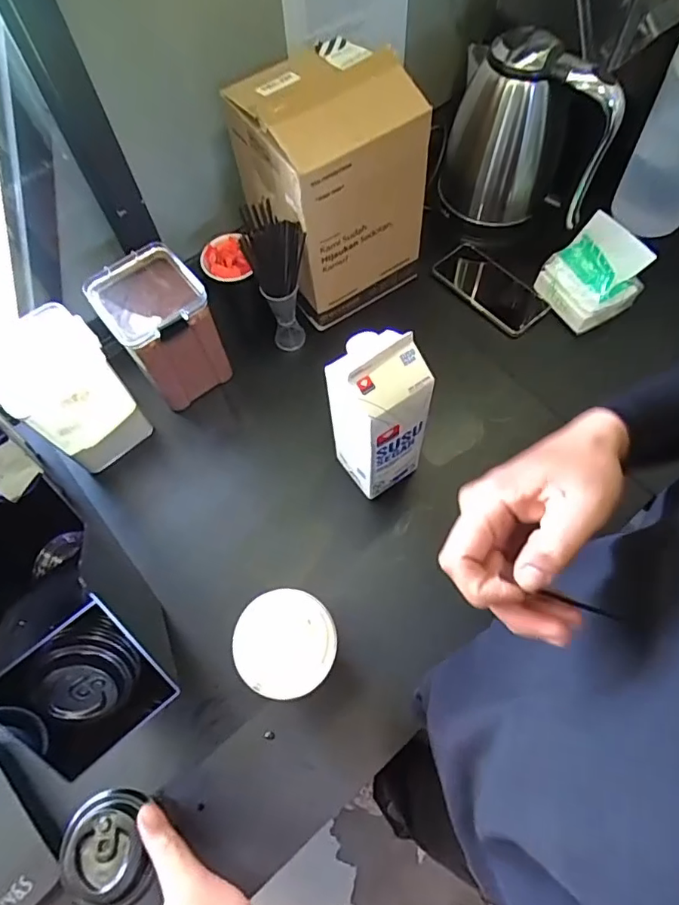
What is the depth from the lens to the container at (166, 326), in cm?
64.6
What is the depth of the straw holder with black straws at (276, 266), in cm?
65.1
